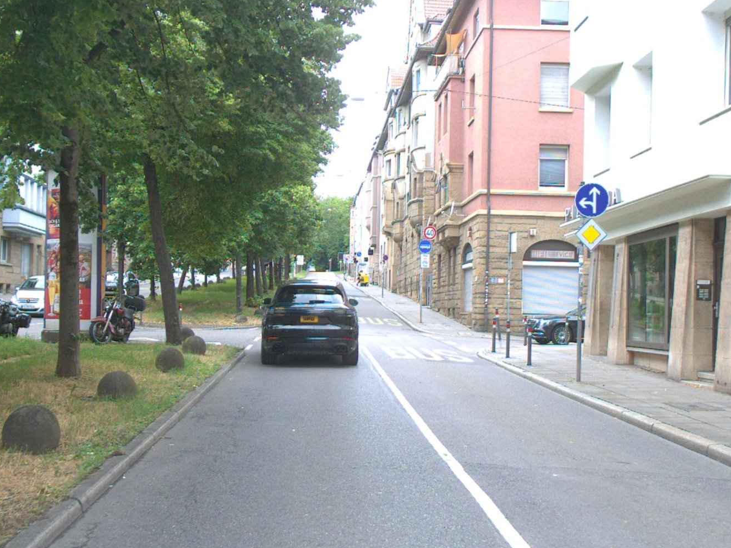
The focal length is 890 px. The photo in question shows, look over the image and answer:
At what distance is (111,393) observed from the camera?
10790 millimetres

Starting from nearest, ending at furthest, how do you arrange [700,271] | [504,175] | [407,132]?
[700,271]
[504,175]
[407,132]

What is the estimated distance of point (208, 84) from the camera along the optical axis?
15180 millimetres

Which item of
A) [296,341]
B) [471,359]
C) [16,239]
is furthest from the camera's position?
[16,239]

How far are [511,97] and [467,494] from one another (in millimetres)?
32027

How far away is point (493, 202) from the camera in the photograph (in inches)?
1457

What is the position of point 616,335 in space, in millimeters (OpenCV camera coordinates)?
(5493, 1288, 19641)

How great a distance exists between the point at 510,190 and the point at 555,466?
29.6 metres

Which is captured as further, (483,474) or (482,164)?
(482,164)

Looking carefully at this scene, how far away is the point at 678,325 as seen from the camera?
16409mm

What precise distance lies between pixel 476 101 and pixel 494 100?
69.4 inches

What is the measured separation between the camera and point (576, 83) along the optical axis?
21.2 metres

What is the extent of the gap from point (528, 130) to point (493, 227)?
4.10m

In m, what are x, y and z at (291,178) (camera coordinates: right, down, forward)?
(-1.81, -2.22, 21.66)

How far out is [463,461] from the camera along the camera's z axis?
26.5 feet

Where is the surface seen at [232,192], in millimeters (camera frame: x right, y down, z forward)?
(-3173, -1841, 21148)

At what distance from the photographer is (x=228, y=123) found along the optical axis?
59.5 feet

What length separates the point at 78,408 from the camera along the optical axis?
9803 mm

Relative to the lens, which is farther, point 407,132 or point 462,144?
point 407,132

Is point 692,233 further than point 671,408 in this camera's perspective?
Yes

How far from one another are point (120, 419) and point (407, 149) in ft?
196

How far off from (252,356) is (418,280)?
3885 centimetres

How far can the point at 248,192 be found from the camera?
22.2 m
